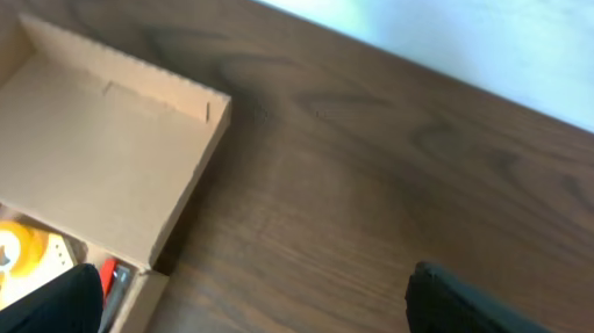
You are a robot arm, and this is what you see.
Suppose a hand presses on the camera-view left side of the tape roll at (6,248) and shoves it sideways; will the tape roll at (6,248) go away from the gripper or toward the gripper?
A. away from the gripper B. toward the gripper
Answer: B
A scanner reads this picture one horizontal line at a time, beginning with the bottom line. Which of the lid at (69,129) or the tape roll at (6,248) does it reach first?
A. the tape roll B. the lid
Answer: A
